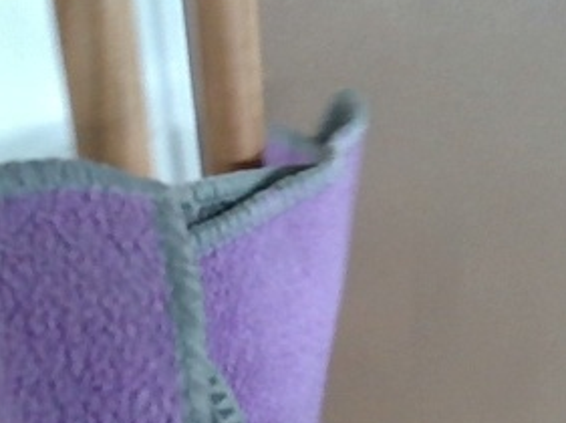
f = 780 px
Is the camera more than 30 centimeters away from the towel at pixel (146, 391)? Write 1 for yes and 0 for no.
0
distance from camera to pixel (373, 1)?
It's roughly 0.326 meters from the lens.
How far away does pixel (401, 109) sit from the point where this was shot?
About 0.346 meters.
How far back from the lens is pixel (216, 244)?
The camera is 0.163 meters from pixel (216, 244).
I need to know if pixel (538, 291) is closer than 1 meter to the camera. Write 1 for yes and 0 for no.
1
